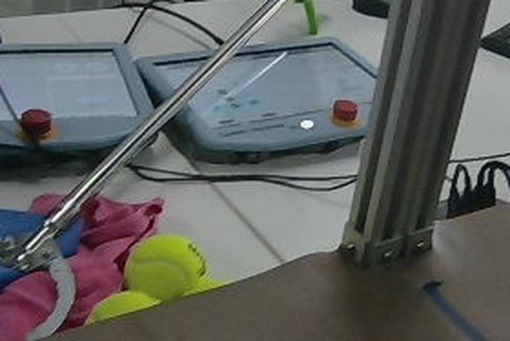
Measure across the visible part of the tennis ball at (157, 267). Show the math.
True size ≈ 6.7 cm
Edge pixels: (124, 267), (204, 267)
Size in pixels = 204 − 124 = 80 px
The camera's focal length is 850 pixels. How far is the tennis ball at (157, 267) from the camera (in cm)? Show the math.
Distance = focal length × true size ÷ size in pixels = 850 × 6.7 ÷ 80 = 71.2 cm
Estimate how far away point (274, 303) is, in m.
0.58
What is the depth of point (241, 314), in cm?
56.4
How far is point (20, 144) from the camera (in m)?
0.88
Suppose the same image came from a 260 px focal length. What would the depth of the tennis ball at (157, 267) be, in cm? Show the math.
Distance = focal length × true size ÷ size in pixels = 260 × 6.7 ÷ 80 = 21.8 cm
